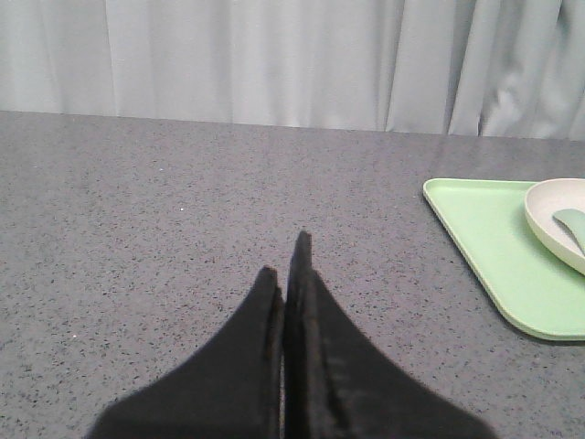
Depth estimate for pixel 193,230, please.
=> 18.1 inches
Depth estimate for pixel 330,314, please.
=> 3.7 inches
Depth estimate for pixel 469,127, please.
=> 30.3 inches
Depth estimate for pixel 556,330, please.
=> 14.5 inches
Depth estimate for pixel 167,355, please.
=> 12.6 inches
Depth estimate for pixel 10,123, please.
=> 25.9 inches
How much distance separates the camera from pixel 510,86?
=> 29.2 inches
